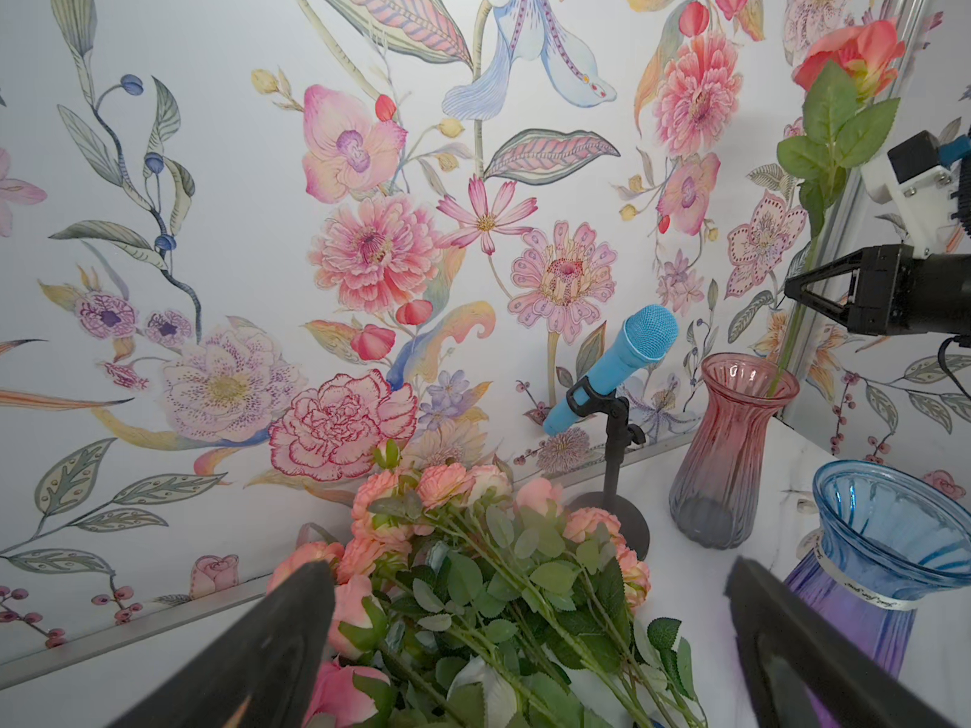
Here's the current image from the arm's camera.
(1) Gripper pointing at the leaf located at (544,155) with under 4 centimetres of offset from its axis? Reply YES or NO.
Solution: NO
(2) How far must you still advance to be level with the leaf located at (544,155), in cm?
Solution: 41.3 centimetres
